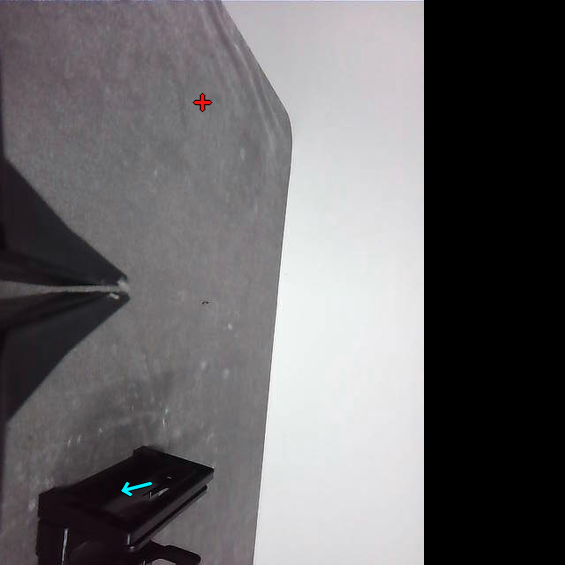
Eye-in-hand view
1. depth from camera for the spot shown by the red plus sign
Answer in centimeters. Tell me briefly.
I'd say 45.4 centimetres.
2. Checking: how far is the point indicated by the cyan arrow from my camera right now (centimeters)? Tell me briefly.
Looks like 31.4 centimetres.
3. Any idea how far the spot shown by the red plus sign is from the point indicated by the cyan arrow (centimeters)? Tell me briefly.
Close to 39.7 centimetres.
